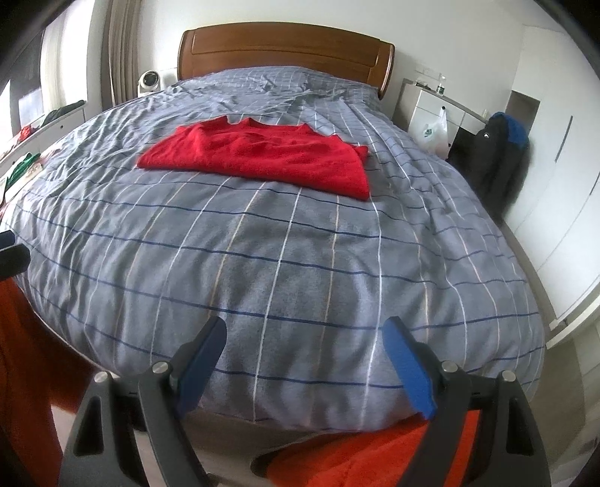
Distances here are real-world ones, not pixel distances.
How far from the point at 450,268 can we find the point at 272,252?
0.214 metres

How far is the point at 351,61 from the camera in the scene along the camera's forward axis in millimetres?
1295

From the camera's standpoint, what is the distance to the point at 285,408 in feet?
0.540

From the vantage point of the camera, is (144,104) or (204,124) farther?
(144,104)

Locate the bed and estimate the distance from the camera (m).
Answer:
[300, 262], 0.211 m

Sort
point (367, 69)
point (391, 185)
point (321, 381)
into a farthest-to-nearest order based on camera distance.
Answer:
1. point (367, 69)
2. point (391, 185)
3. point (321, 381)

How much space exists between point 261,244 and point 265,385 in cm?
12.7

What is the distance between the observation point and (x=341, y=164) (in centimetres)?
31.9

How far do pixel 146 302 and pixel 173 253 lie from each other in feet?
0.175

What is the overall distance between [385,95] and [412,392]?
2.202 m

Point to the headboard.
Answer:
(285, 49)

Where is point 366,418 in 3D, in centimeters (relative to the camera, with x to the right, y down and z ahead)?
(5.5, 14.2, 16.2)

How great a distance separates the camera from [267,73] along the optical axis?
1.154 meters

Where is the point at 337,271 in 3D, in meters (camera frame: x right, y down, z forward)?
(0.032, 0.013, 0.212)

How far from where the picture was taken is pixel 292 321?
0.600 ft

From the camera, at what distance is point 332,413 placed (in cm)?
16.4

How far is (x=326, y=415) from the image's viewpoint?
164 millimetres

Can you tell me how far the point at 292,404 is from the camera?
0.540ft

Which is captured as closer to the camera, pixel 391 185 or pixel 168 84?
pixel 391 185
